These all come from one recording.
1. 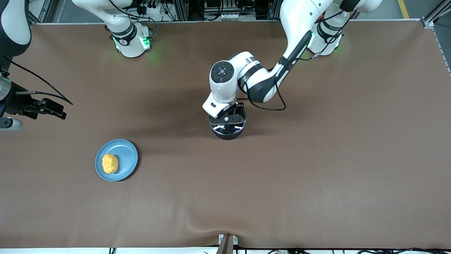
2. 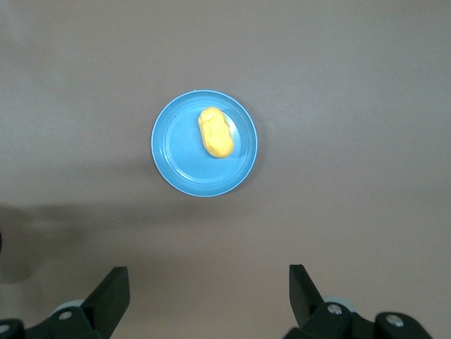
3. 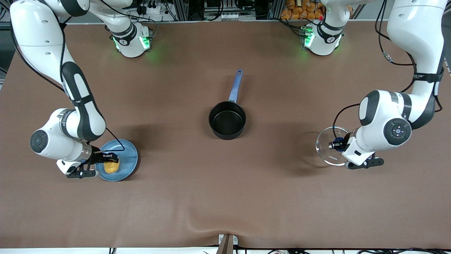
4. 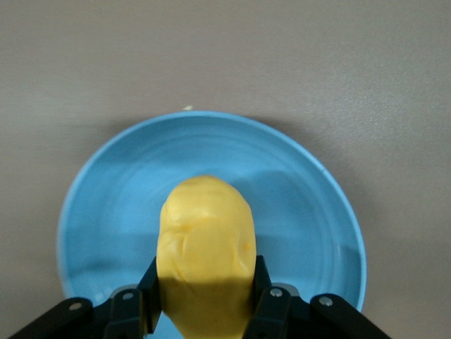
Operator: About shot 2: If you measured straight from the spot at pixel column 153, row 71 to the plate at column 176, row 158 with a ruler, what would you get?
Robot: Roughly 170 mm.
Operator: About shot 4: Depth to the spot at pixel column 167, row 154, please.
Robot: Roughly 181 mm.
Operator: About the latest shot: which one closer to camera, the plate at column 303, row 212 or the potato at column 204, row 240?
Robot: The potato.
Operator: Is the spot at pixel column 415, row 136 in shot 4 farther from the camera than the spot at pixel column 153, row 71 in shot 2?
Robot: No.
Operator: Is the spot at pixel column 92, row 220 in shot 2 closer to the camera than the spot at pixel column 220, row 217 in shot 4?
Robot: No.
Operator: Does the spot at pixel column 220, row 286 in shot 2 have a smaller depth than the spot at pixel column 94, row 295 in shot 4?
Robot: No.
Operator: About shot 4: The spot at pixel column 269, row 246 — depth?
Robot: Roughly 185 mm.
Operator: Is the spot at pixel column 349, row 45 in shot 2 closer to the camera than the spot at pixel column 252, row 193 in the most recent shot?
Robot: No.
